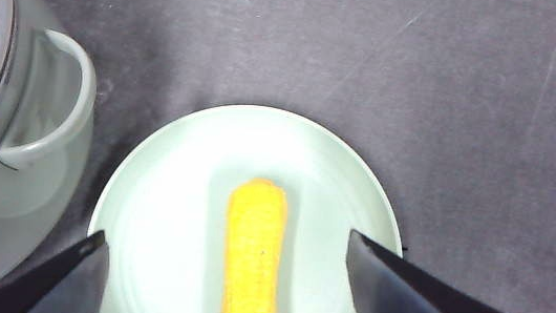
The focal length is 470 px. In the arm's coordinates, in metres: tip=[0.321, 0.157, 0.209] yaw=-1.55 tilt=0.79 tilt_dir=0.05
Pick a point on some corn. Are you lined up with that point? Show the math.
Corn: pixel (252, 268)
Spot straight below the gripper: (233, 304)
Gap right in the image ~ 0.011 m
Gap up in the image ~ 0.021 m
Image right, in the arm's axes = (cos(yaw), sin(yaw)) = (cos(-1.55), sin(-1.55)) = (0.021, -1.000)
Image up, in the arm's axes = (-sin(yaw), cos(yaw)) = (1.000, 0.021)
Move = gap right * image right + gap up * image up = 0.011 * (0.021, -1.000) + 0.021 * (1.000, 0.021) = (0.021, -0.011) m
Target = tip + move = (0.321, 0.157) + (0.021, -0.011) = (0.342, 0.146) m
Length of the move = sqrt(0.021**2 + (-0.011)**2) = 0.024 m
Lined up (within 0.02 m)? 0.024 >= 0.02, so no
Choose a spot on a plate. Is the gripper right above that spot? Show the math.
Plate: pixel (158, 237)
Spot straight below the gripper: (233, 304)
Gap right in the image ~ -0.052 m
Gap up in the image ~ 0.047 m
Image right, in the arm's axes = (cos(yaw), sin(yaw)) = (cos(-1.55), sin(-1.55)) = (0.021, -1.000)
Image up, in the arm's axes = (-sin(yaw), cos(yaw)) = (1.000, 0.021)
Move = gap right * image right + gap up * image up = -0.052 * (0.021, -1.000) + 0.047 * (1.000, 0.021) = (0.046, 0.053) m
Target = tip + move = (0.321, 0.157) + (0.046, 0.053) = (0.367, 0.210) m
Length of the move = sqrt(0.046**2 + 0.053**2) = 0.070 m
Lined up (within 0.02 m)? 0.070 >= 0.02, so no
